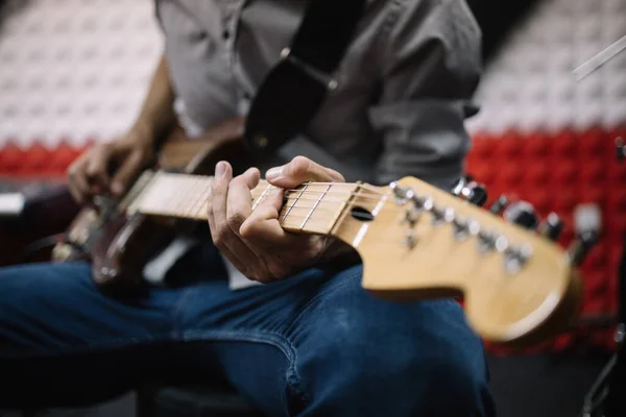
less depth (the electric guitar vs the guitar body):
the electric guitar
